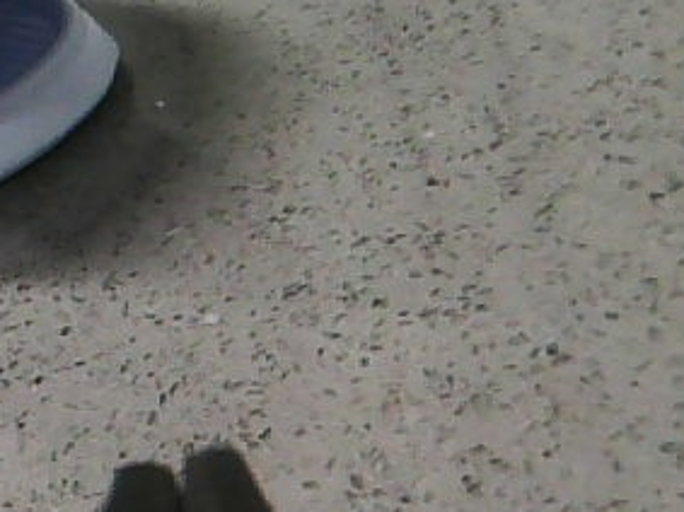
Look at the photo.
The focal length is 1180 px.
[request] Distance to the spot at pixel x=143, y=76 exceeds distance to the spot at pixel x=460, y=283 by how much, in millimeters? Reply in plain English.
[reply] The depth offset of the spot at pixel x=143, y=76 relative to the spot at pixel x=460, y=283 is 88 millimeters.
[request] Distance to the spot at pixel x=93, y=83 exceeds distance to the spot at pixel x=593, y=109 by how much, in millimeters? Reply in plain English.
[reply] The depth offset of the spot at pixel x=93, y=83 relative to the spot at pixel x=593, y=109 is 51 millimeters.
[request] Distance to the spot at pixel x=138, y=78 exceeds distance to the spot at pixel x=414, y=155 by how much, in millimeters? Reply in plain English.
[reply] The depth offset of the spot at pixel x=138, y=78 relative to the spot at pixel x=414, y=155 is 57 millimeters.
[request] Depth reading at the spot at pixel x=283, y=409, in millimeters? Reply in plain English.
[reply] The range from the camera to the spot at pixel x=283, y=409 is 223 millimeters.
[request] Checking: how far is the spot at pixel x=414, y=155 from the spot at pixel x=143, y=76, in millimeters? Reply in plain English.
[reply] distance from the spot at pixel x=414, y=155 to the spot at pixel x=143, y=76 is roughly 95 millimeters
